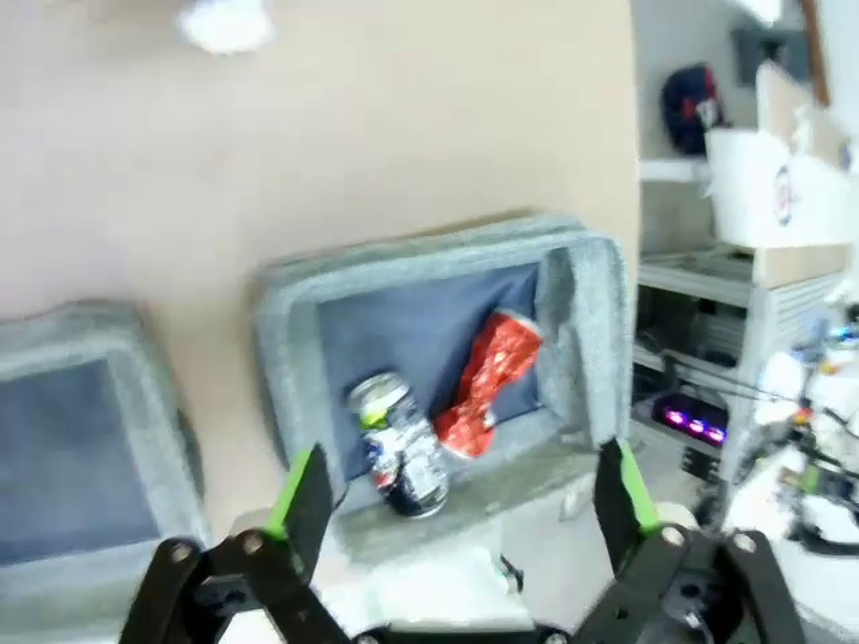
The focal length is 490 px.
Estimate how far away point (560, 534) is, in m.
2.032
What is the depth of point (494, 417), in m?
0.459
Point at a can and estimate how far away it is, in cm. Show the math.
Pixel: (400, 443)
Edges: (368, 456), (434, 434)
Span in pixels = sqrt((434 - 368)**2 + (456 - 434)**2) = 70 px
Real span ~ 5.5 cm
Depth = focal length * real span / span in pixels = 490 * 5.5 / 70 = 38.5 cm
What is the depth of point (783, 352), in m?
1.294
